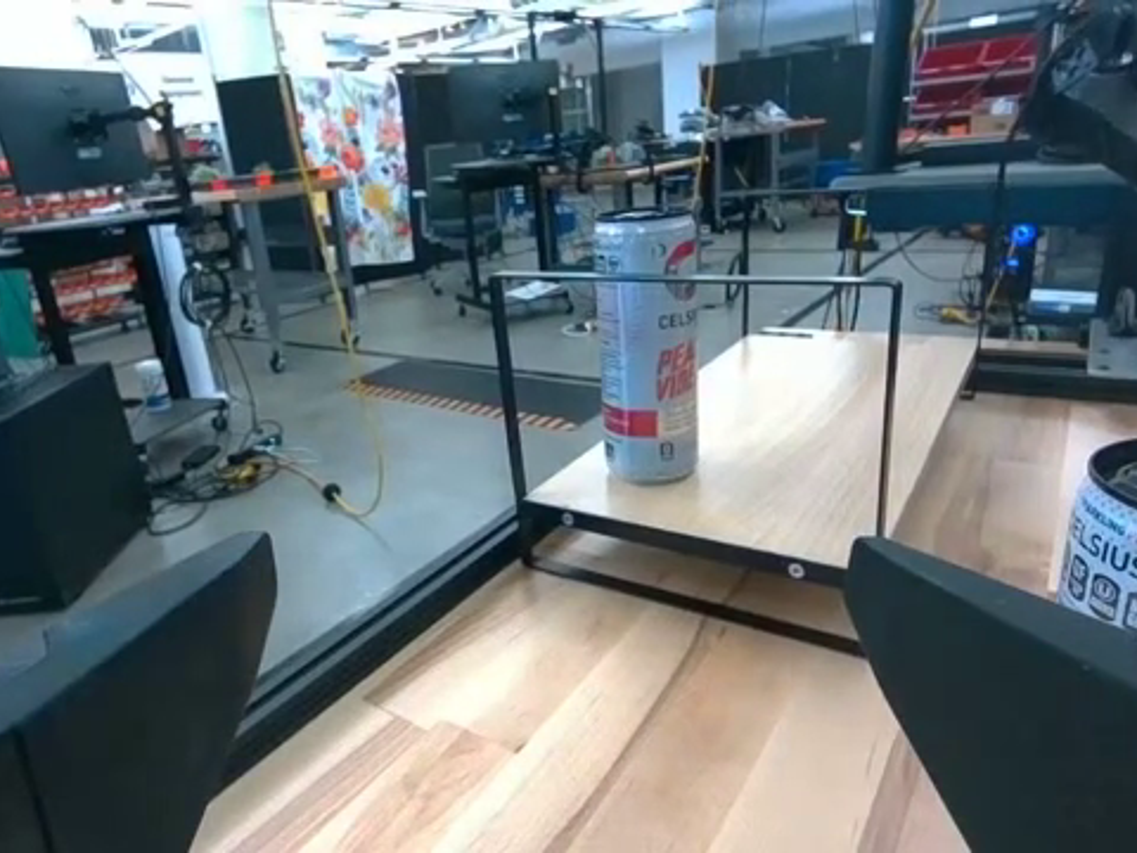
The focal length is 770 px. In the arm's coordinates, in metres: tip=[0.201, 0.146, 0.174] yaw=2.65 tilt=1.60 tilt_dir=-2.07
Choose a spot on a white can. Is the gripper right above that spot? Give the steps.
White can: pixel (643, 238)
Going straight down, the gripper lands: below the image
Offset right in the image ≈ 0.070 m
Offset up in the image ≈ 0.325 m
Image right, in the arm's axes = (cos(yaw), sin(yaw)) = (cos(2.65), sin(2.65)) = (-0.882, 0.472)
Image up, in the arm's axes = (-sin(yaw), cos(yaw)) = (-0.472, -0.882)
Move = offset right × image right + offset up × image up = 0.070 × (-0.882, 0.472) + 0.325 × (-0.472, -0.882) = (-0.215, -0.254) m
Target = tip + move = (0.201, 0.146) + (-0.215, -0.254) = (-0.014, -0.108) m
Distance to move = √((-0.215)² + (-0.254)²) = 0.333 m
Lined up (within 0.02 m)? 0.333 ≥ 0.02, so no
